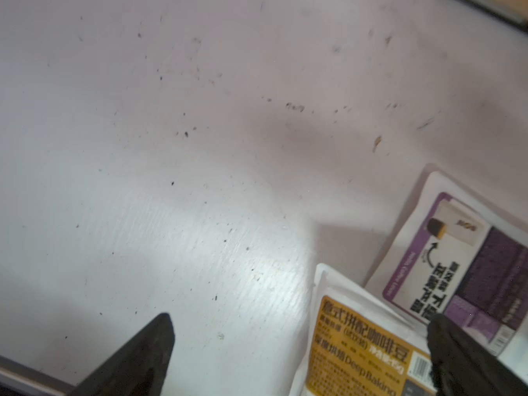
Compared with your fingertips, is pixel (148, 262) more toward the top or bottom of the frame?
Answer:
top
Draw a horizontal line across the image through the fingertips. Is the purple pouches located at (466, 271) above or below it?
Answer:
above
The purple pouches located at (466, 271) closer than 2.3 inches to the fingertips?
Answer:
no
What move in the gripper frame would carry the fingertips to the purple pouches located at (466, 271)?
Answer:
4.5 inches to the right, 1.7 inches down, 2.8 inches forward
